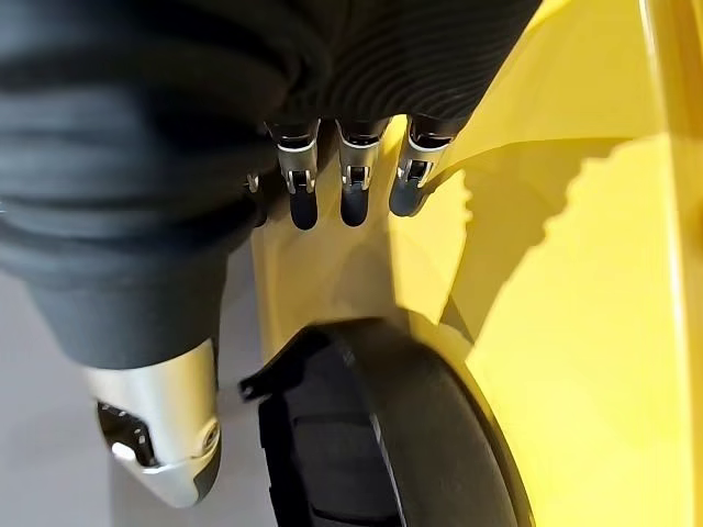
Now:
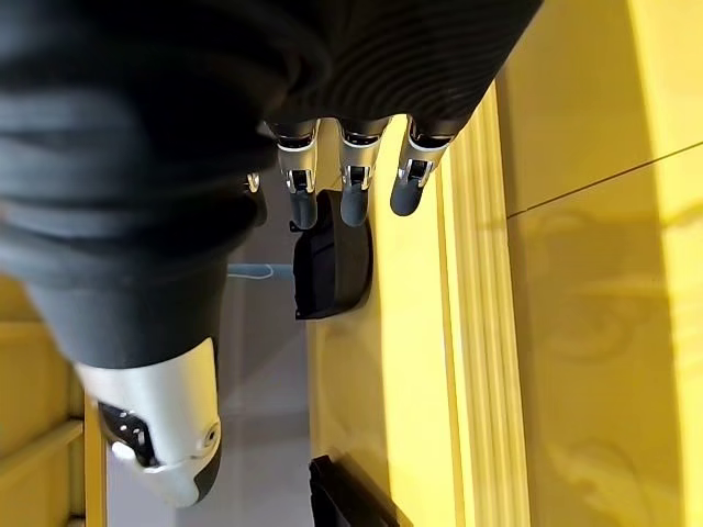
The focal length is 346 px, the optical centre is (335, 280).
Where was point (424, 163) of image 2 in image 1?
on the gripper
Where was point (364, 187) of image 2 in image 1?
on the gripper
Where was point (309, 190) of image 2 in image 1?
on the gripper
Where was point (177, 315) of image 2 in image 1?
on the gripper
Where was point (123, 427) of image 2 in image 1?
on the gripper
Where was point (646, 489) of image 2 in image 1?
out of view
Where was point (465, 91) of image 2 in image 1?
on the gripper
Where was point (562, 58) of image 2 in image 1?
out of view
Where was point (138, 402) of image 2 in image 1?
on the gripper
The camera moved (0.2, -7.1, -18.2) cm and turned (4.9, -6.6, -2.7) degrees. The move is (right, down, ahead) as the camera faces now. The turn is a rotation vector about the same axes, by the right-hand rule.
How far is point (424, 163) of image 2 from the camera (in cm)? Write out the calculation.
Match in image 1: it moves with the camera, so can't triangulate
Estimated depth ≈ 13.6 cm
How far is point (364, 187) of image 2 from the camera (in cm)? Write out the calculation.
Match in image 1: it moves with the camera, so can't triangulate
Estimated depth ≈ 17.4 cm
